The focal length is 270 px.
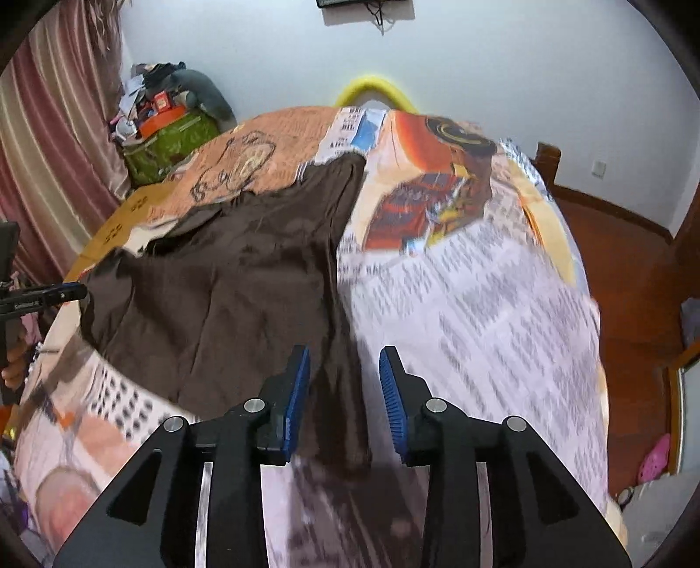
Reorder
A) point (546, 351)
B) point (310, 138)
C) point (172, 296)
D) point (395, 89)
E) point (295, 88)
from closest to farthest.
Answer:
point (546, 351) < point (172, 296) < point (310, 138) < point (395, 89) < point (295, 88)

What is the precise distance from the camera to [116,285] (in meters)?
0.23

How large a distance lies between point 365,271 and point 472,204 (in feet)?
0.69

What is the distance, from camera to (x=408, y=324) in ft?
0.58

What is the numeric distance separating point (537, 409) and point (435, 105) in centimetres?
133.2

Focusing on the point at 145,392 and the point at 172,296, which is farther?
the point at 172,296

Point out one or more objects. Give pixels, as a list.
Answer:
- yellow hoop (376,92)
- curtain (53,144)

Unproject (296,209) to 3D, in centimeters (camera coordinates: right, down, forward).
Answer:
(-4.8, -8.8, 28.0)

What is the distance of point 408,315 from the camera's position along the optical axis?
7.18 inches

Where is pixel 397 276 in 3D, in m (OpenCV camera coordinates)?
(0.043, -0.011, 0.203)

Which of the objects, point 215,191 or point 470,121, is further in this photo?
point 470,121

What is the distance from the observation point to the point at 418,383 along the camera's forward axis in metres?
0.09

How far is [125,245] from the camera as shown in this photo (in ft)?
1.48

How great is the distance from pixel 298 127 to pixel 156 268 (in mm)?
485

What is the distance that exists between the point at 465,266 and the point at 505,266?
33 millimetres

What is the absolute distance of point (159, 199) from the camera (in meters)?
0.64

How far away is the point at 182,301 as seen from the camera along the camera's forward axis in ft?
0.67

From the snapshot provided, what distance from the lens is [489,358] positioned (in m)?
0.14
